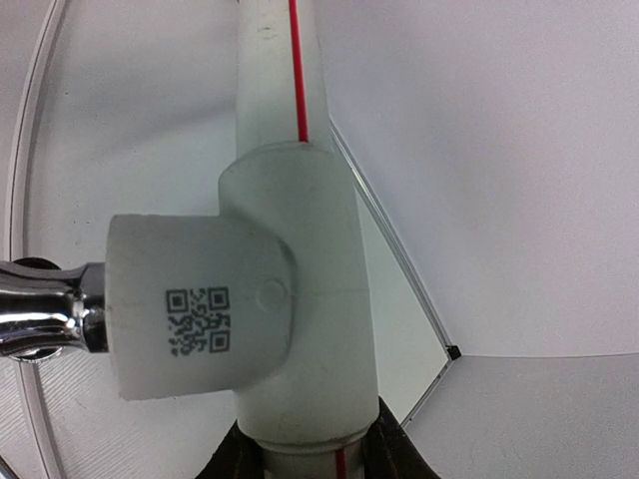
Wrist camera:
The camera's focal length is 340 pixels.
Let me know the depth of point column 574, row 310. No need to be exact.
Point column 574, row 310 sits about 46 cm away.
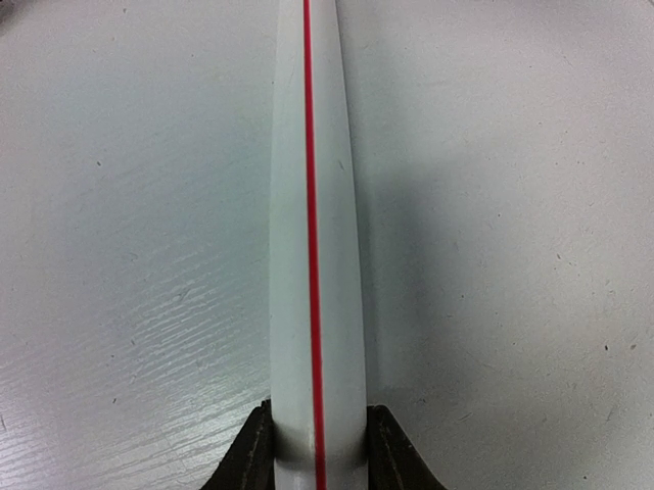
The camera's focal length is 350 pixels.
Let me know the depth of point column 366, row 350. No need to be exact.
Point column 366, row 350 sits about 10 cm away.
